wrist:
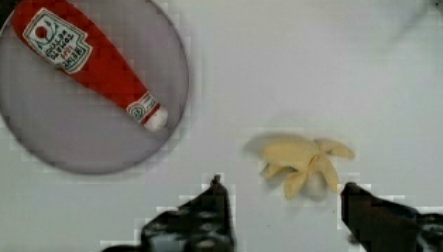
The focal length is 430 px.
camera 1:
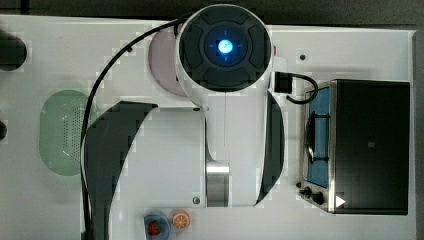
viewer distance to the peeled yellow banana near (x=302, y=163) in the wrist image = 559mm.
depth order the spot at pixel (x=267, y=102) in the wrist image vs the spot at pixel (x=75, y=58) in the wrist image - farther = The spot at pixel (x=267, y=102) in the wrist image.
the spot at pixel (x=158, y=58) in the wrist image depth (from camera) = 558mm.
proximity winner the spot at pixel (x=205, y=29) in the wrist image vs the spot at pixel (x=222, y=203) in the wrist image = The spot at pixel (x=222, y=203) in the wrist image.
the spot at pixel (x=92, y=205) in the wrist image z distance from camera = 559mm.
